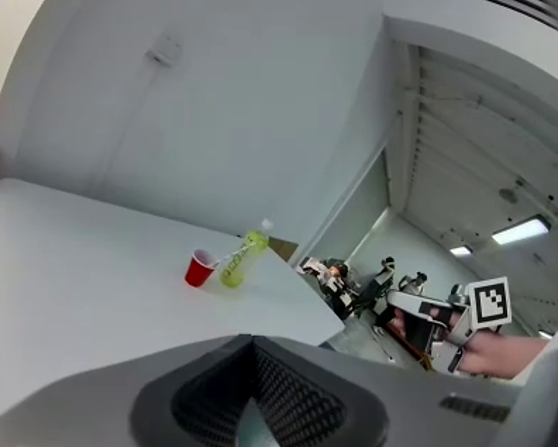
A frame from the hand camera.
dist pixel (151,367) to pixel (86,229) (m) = 0.521
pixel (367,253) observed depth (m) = 4.653
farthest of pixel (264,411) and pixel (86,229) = pixel (86,229)
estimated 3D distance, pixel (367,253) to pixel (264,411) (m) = 5.014
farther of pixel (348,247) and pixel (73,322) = pixel (348,247)
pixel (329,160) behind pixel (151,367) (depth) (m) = 1.429
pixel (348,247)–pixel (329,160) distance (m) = 3.117
